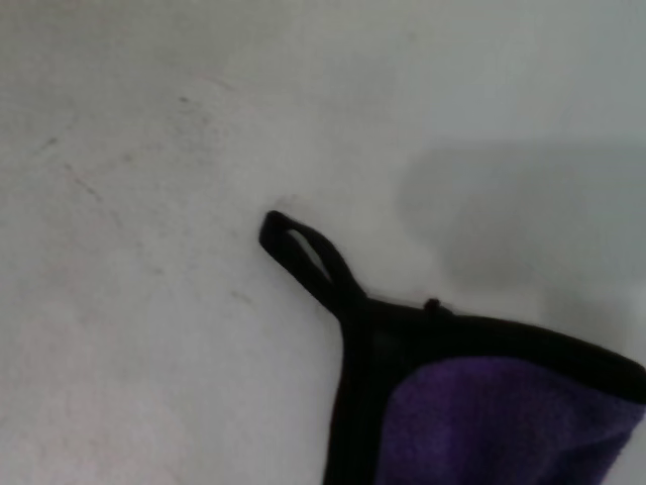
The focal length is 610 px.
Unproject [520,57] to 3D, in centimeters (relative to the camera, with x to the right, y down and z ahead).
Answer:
(7.9, -7.8, 25.7)

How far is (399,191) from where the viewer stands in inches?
9.50

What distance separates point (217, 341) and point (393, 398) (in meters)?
0.066

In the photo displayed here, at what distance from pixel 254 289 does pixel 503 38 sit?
14.6cm

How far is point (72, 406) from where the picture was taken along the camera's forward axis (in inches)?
8.18

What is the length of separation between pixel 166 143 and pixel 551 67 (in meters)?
0.162

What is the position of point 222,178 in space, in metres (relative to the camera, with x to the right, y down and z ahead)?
(-0.040, -0.024, 0.225)

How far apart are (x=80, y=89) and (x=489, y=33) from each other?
0.531 ft

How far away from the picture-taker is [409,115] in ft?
0.805

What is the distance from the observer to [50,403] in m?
0.207

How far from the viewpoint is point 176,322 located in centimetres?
21.6

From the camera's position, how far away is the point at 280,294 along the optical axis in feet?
0.734

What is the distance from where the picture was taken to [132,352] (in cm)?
21.3

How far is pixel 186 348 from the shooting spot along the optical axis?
21.6 cm

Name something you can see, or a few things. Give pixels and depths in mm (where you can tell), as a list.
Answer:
- strap (308, 258): 228 mm
- rag (485, 425)
